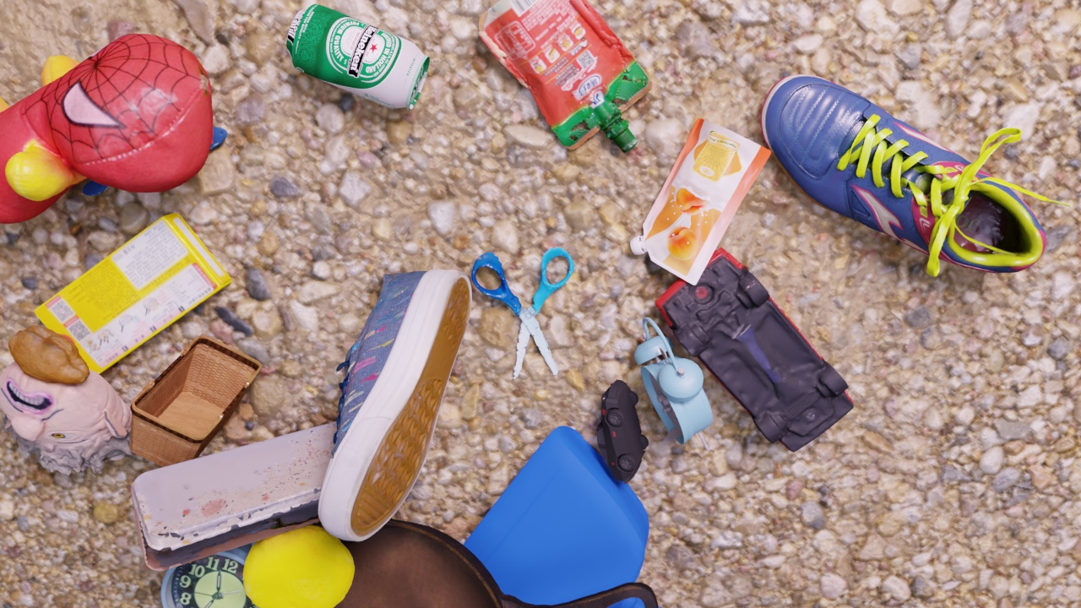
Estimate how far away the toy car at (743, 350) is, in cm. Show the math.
Opposite edges: (681, 280), (817, 437)
Actual span ≈ 17.7 cm
Span in pixels = √((817 - 681)² + (437 - 280)²) = 208 px
Focal length ≈ 770 px
Distance from the camera = focal length × actual span / span in pixels = 770 × 17.7 / 208 = 65.5 cm
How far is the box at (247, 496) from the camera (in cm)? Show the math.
Opposite edges: (136, 524), (327, 472)
Actual span ≈ 16.3 cm
Span in pixels = √((327 - 136)² + (524 - 472)²) = 198 px
Distance from the camera = focal length × actual span / span in pixels = 770 × 16.3 / 198 = 63.4 cm
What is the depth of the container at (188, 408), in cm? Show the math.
Opposite edges: (234, 348), (142, 457)
Actual span ≈ 12.1 cm
Span in pixels = √((234 - 142)² + (457 - 348)²) = 143 px
Distance from the camera = focal length × actual span / span in pixels = 770 × 12.1 / 143 = 65.2 cm
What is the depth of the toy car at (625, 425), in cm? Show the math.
Opposite edges: (609, 386), (631, 479)
Actual span ≈ 8.5 cm
Span in pixels = √((631 - 609)² + (479 - 386)²) = 96 px
Distance from the camera = focal length × actual span / span in pixels = 770 × 8.5 / 96 = 68.2 cm
